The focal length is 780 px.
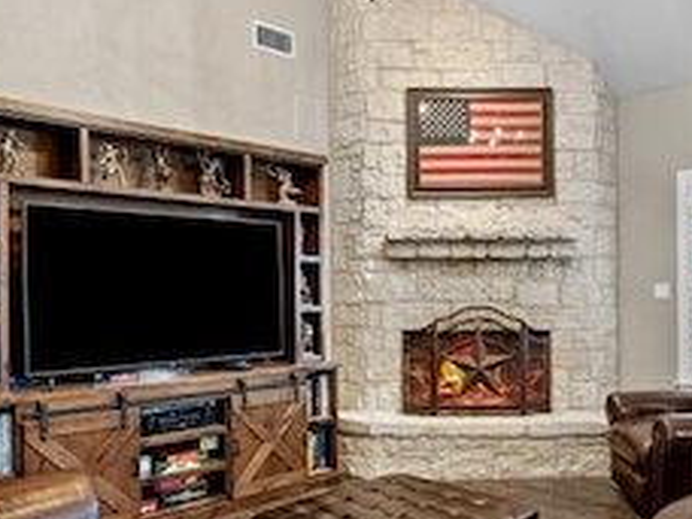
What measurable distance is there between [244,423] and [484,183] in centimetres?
225

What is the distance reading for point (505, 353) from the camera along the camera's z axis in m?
5.21

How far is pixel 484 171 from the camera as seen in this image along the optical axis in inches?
208

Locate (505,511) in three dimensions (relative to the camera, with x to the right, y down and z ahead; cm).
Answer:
(57, 88, 262)

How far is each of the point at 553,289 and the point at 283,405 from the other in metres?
1.99

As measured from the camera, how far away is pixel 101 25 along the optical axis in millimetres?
4546

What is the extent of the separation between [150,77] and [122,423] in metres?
1.99

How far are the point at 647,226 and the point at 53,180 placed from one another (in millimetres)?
3736

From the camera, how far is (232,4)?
5077mm

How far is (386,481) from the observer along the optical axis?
3037 mm

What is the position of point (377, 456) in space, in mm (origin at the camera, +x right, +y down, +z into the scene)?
(240, 1279, 4980)

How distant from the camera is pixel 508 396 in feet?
16.9

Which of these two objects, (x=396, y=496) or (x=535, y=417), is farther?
(x=535, y=417)

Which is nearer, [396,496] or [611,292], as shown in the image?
[396,496]

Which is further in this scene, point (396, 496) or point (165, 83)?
point (165, 83)

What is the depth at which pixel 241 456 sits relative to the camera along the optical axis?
14.5 ft

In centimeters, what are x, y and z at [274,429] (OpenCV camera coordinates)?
(-38, 100, 459)

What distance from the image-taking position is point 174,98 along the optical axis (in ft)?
15.8

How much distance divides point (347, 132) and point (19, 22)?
2.03 meters

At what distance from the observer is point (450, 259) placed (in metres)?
5.19

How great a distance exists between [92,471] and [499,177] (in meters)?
3.09
